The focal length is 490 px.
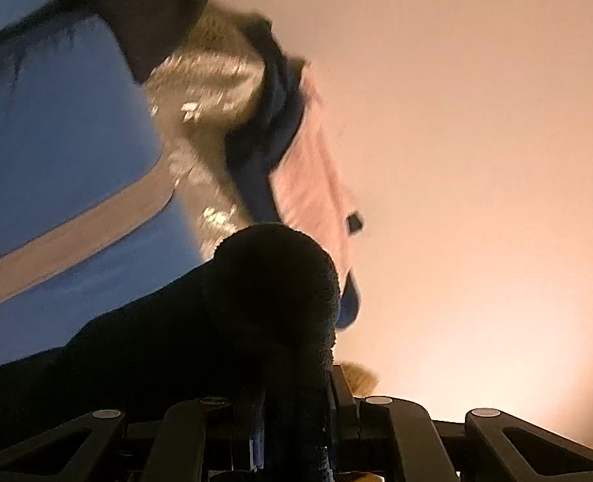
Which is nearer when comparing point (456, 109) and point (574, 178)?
point (456, 109)

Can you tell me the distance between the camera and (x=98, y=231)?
44.3 cm

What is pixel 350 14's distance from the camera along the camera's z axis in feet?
2.273

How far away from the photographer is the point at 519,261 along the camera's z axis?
109.8cm

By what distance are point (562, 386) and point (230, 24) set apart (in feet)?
5.505

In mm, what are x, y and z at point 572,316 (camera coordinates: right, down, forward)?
(843, 222, 1301)

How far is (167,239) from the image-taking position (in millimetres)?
505

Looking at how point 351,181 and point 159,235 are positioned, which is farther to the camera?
point 351,181

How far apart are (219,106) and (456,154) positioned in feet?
1.739

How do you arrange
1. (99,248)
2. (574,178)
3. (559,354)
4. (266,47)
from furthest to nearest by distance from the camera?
(559,354) → (574,178) → (266,47) → (99,248)

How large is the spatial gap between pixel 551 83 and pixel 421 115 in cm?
29.6

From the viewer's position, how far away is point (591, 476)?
62 mm

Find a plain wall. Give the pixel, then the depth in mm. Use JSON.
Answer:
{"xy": [534, 91], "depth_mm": 839}

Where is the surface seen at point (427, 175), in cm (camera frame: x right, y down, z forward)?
(25.0, -12.8, 90.5)

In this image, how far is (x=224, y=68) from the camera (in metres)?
0.528

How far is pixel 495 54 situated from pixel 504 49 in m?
0.021

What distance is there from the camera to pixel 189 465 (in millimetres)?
70

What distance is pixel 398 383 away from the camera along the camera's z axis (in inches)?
49.73
